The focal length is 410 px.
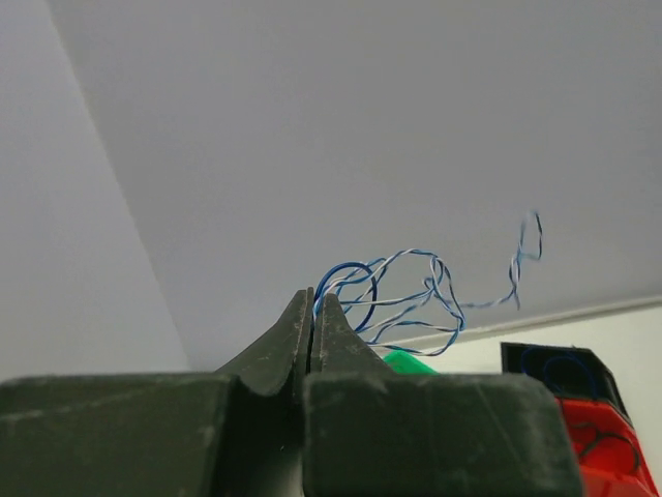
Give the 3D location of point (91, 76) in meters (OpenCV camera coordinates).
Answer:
(-0.361, -0.265, 0.597)

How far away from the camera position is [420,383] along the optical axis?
33mm

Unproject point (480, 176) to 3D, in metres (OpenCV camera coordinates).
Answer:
(0.263, -0.139, 0.724)

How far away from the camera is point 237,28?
0.589m

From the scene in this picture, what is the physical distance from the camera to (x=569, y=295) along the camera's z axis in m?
0.866

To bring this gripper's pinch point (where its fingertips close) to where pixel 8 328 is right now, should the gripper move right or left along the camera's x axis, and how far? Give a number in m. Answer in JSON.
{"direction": "left", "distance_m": 0.311}

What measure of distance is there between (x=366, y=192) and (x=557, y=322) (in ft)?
1.622

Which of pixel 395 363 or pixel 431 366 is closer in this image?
pixel 395 363

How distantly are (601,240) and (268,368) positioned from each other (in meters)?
0.917

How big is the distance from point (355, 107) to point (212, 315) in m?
0.482

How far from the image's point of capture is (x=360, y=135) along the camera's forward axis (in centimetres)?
67.3

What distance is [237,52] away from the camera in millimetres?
603

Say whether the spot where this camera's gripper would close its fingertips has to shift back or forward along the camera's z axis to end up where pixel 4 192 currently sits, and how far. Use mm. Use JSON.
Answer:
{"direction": "forward", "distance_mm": 260}

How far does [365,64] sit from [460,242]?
37.1cm

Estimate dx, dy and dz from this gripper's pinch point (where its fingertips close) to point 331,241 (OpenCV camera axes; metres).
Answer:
(0.001, -0.040, 0.610)

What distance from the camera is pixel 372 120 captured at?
663mm

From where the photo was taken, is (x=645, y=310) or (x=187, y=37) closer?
(x=187, y=37)

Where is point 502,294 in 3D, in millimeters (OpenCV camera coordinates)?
(355, 85, 851)

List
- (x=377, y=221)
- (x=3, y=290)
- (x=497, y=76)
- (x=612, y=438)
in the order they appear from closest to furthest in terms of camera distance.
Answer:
(x=3, y=290)
(x=612, y=438)
(x=497, y=76)
(x=377, y=221)

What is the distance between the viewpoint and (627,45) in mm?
639

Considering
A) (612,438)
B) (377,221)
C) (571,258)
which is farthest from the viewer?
(571,258)

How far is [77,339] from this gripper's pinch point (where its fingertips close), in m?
0.469

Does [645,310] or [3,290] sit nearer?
[3,290]

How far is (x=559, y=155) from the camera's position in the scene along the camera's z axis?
0.718 metres

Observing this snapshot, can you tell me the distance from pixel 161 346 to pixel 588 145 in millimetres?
843

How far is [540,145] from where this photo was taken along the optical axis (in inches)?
27.81

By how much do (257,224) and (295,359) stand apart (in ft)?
2.179
